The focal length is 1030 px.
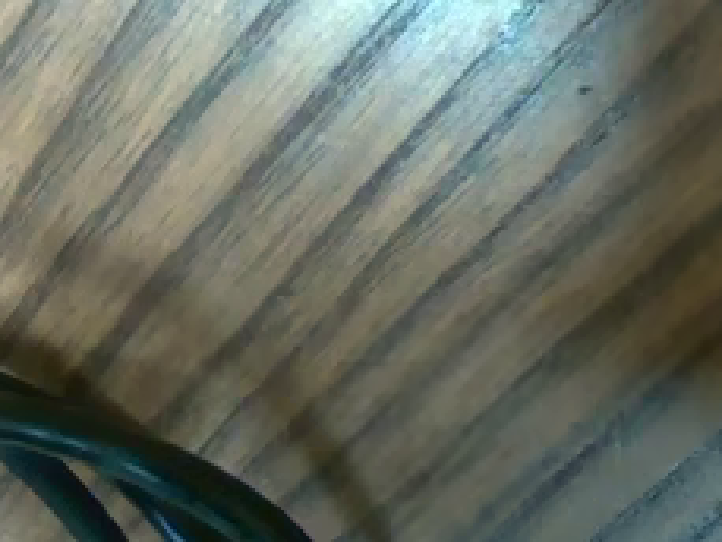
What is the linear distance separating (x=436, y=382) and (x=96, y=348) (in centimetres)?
3.6

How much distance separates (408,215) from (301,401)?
0.02 metres

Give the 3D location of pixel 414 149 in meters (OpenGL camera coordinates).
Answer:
(0.005, 0.011, -0.090)

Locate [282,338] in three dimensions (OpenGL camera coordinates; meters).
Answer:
(-0.008, -0.007, -0.101)

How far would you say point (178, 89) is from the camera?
9.4 cm

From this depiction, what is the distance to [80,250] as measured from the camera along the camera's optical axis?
0.10m

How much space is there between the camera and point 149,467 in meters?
0.10

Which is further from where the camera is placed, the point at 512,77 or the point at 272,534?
the point at 272,534

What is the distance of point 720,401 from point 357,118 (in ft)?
0.13

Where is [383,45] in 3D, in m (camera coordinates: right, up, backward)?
(0.002, 0.019, -0.087)

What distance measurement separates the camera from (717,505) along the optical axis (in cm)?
9.6

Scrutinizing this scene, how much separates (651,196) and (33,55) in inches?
2.29

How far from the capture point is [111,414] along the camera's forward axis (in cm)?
11.0

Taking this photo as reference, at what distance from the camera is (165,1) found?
91 millimetres

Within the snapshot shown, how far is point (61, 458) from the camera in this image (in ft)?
0.37

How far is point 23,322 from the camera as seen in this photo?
109 mm

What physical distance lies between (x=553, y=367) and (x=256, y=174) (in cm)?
3.3

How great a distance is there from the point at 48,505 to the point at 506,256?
0.06 metres

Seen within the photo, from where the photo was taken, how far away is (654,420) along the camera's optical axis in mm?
94
